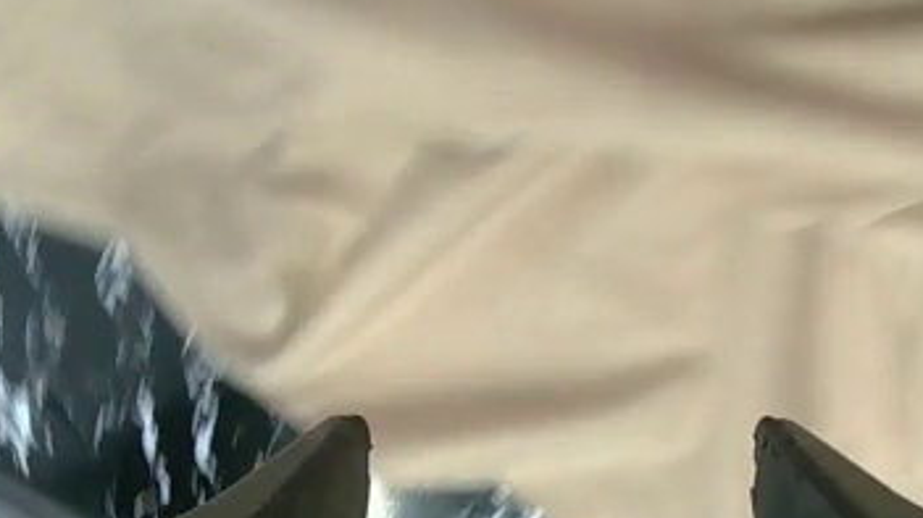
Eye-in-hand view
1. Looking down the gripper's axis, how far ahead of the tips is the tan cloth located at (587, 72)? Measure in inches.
approximately 6.0 inches
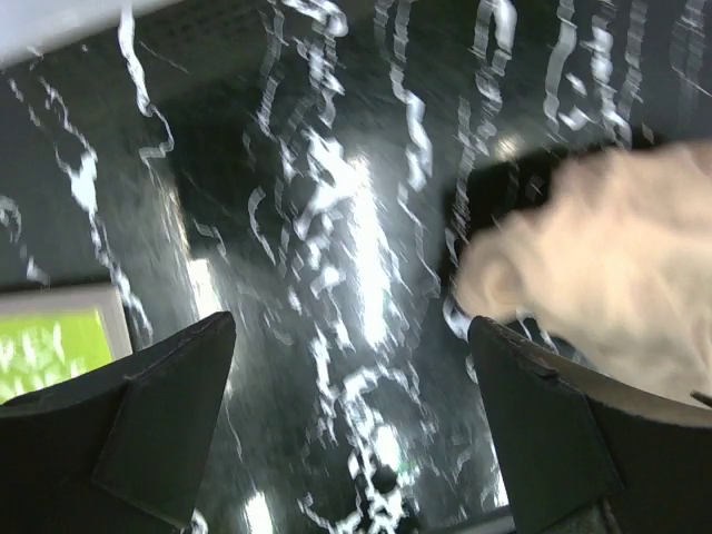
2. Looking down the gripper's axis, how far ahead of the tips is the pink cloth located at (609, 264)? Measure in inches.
approximately 2.8 inches
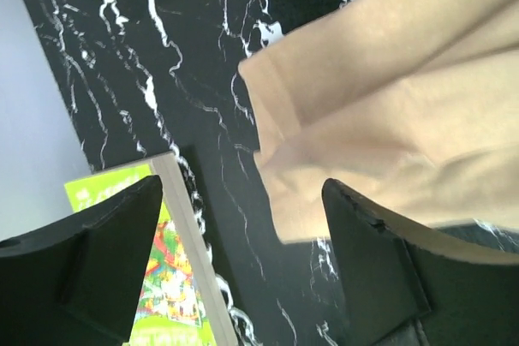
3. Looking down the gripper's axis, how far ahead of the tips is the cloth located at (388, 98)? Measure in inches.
approximately 2.4 inches
